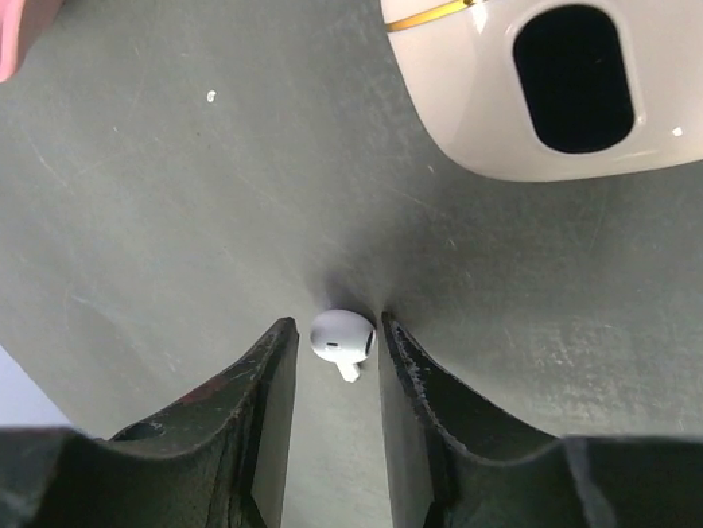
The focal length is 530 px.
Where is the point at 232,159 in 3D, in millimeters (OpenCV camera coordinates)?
(-32, -28, 143)

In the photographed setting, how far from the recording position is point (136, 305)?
0.238m

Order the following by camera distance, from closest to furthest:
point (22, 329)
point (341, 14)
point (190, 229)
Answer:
point (341, 14) < point (190, 229) < point (22, 329)

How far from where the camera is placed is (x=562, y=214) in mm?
102

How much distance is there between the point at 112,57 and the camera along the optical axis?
0.143 meters

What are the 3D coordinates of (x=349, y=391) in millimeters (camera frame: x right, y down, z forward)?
(-1, 44, 185)

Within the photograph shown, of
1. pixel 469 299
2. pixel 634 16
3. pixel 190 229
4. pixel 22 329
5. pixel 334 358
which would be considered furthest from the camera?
pixel 22 329

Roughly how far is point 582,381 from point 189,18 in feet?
0.412

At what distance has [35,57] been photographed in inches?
6.39

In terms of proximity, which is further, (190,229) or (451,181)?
(190,229)

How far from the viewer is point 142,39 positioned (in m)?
0.133

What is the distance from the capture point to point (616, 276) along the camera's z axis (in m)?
0.104

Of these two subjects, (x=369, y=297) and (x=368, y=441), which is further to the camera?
(x=368, y=441)

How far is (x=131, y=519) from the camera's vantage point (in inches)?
1.63

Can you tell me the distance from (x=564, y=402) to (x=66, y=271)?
0.767 ft

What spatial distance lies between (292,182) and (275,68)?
30 millimetres

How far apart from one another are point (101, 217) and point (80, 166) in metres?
0.023

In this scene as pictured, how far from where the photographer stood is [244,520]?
0.239ft

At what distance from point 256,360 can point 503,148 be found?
6.3 centimetres

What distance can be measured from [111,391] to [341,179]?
11.44 inches

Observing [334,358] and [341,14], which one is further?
[334,358]

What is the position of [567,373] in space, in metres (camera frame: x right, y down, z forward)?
(0.052, 0.026, 0.126)

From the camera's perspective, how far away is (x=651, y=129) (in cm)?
6.3
